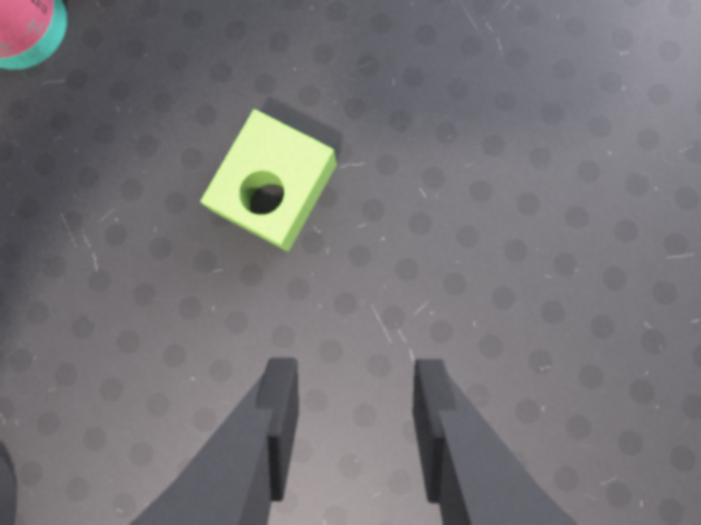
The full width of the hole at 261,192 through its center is 2.7 cm.
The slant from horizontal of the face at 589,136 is 0°.
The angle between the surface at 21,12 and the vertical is 0°.
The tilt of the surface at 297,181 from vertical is 90°.
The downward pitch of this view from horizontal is 82°.
